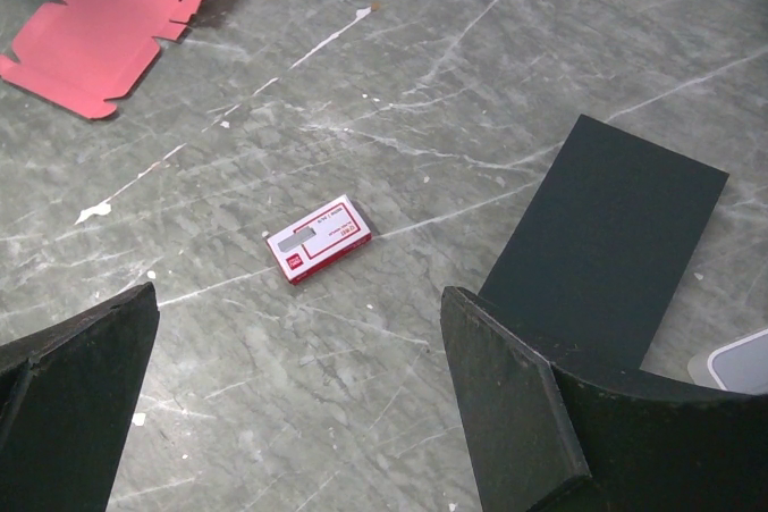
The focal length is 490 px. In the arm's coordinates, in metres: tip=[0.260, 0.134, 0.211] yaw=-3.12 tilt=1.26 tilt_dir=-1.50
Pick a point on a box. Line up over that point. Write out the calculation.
Box: at (317, 240)
Where the gripper would land: (356, 376)
Offset right in the picture: about -0.024 m
Offset up in the picture: about 0.095 m
Picture right, in the arm's axes = (cos(yaw), sin(yaw)) = (cos(-3.12), sin(-3.12)) = (-1.000, -0.022)
Picture up, in the arm's axes = (-sin(yaw), cos(yaw)) = (0.022, -1.000)
Move = offset right * picture right + offset up * picture up = -0.024 * (-1.000, -0.022) + 0.095 * (0.022, -1.000) = (0.026, -0.094) m
New position = tip + move = (0.260, 0.134) + (0.026, -0.094) = (0.286, 0.040) m
Length of the move = sqrt(0.026^2 + (-0.094)^2) = 0.098 m
Lined up before moving (within 0.02 m)? 0.098 >= 0.02, so no
